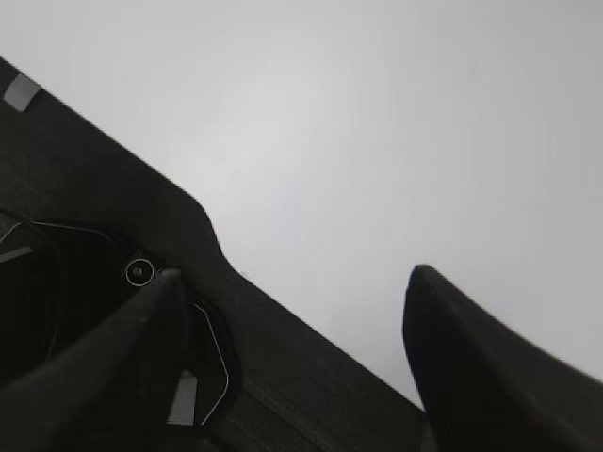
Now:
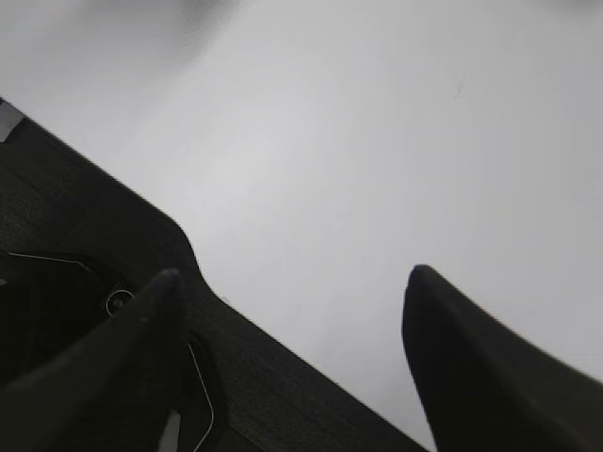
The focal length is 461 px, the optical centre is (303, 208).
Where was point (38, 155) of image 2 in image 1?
[56, 126]
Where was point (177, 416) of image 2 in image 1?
[194, 379]
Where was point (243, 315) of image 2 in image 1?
[258, 287]
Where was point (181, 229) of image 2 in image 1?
[199, 204]
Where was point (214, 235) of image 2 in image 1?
[230, 211]
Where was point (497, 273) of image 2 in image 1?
[503, 251]
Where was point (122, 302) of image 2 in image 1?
[141, 271]
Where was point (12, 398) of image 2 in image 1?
on the gripper
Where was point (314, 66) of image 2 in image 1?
[328, 44]
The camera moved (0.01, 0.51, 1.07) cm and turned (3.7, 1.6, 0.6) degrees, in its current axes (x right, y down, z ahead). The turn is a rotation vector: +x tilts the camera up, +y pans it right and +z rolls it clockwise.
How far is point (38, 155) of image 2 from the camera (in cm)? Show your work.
In image 1: (56, 126)
Lens distortion: small
Without the rotation = (56, 126) rotated by (-3.7, -1.6, -0.6) degrees = (41, 158)
Parallax in x = 41 - 38 = 3 px, too small to triangulate
Estimated depth: about 98.1 cm
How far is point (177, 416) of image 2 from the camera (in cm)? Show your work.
In image 1: (194, 379)
Lens distortion: small
Without the rotation = (194, 379) rotated by (-3.7, -1.6, -0.6) degrees = (179, 416)
Parallax in x = 179 - 177 = 2 px, too small to triangulate
Estimated depth: about 76.4 cm
